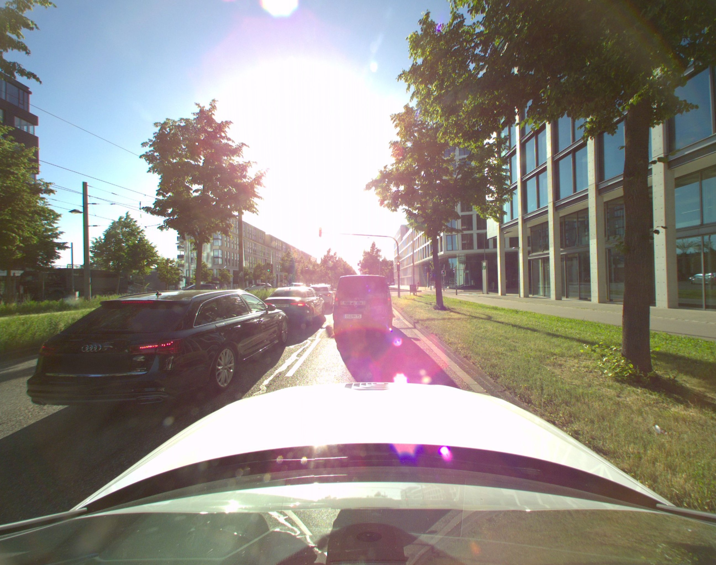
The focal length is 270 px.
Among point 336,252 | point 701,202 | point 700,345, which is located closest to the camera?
point 700,345

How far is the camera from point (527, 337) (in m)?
6.64

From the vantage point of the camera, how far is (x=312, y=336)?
768 centimetres

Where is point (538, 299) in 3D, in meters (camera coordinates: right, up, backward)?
(13.67, -1.43, -20.87)

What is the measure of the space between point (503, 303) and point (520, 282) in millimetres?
7350

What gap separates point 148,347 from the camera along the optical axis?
3.02 metres

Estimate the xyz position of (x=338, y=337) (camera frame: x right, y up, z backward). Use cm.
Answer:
(-70, -157, -755)

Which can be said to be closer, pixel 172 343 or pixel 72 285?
pixel 172 343

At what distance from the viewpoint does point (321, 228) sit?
920 inches

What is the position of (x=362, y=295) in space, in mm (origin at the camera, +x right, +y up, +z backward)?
(-31, -401, -7578)

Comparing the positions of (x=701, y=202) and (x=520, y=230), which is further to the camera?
(x=520, y=230)

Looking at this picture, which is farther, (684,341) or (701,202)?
(701,202)

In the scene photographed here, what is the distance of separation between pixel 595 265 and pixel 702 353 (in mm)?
14432

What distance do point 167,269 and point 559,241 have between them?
51.6m

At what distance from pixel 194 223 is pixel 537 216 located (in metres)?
24.9

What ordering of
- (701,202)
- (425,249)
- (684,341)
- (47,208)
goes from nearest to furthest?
(684,341) < (701,202) < (47,208) < (425,249)

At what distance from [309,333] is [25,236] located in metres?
18.3

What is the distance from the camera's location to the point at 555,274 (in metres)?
20.5

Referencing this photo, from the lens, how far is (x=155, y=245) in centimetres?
2436

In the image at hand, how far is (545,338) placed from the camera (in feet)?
21.0

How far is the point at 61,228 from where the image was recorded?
27.3 m

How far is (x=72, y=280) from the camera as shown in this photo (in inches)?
1160

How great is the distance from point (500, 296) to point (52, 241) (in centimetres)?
4164
